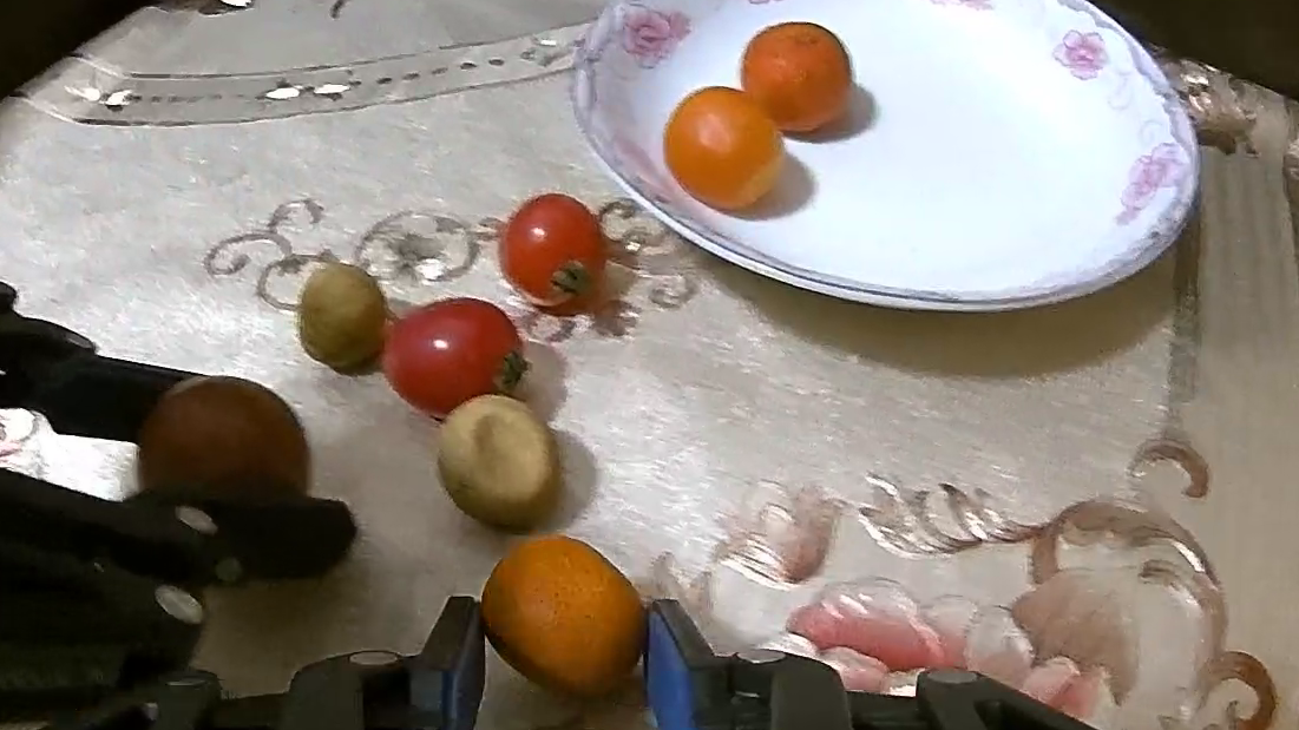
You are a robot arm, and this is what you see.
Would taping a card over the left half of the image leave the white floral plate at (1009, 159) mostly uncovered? yes
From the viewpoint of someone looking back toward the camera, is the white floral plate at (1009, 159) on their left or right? left
